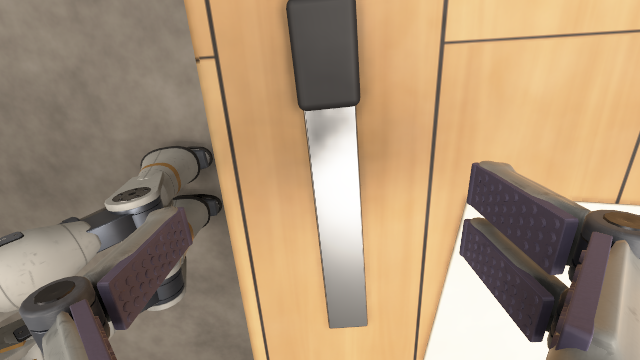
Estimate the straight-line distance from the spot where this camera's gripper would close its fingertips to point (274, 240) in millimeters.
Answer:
82

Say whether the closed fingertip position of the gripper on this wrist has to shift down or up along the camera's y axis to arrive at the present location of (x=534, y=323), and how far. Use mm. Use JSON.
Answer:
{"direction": "down", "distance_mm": 27}

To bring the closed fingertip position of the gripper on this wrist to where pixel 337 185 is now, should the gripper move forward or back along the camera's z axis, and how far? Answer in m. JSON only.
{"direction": "forward", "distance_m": 0.052}

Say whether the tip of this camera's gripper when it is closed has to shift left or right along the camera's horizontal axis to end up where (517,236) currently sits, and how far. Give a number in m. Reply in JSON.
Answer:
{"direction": "right", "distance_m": 0.061}

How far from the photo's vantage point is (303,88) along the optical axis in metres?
0.155

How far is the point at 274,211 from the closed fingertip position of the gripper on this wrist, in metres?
0.071

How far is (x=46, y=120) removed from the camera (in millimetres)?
917

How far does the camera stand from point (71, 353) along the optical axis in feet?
0.204

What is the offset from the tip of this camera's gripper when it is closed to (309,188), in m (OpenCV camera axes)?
(-0.009, -0.011, 0.057)

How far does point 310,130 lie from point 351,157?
29 mm

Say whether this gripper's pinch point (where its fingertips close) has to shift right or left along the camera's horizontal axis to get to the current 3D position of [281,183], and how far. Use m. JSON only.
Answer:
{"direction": "left", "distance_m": 0.027}

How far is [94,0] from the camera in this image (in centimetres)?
79.8

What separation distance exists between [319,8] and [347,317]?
203 millimetres

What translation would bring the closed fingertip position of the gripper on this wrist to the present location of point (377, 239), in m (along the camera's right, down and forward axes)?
(0.036, 0.024, 0.070)

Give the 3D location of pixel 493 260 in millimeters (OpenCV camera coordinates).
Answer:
(64, 30, 108)

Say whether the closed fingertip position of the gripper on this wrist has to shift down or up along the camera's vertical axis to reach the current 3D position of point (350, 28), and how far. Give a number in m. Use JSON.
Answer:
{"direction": "up", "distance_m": 0.091}

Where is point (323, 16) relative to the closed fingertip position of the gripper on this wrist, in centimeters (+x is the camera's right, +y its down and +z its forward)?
(-0.1, -9.6, 1.4)

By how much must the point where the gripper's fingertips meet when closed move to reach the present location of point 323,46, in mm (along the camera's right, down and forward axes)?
(-1, -83, 18)

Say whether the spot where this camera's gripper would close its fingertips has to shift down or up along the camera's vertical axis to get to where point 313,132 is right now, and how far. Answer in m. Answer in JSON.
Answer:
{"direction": "up", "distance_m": 0.044}

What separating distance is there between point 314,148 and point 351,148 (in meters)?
0.022
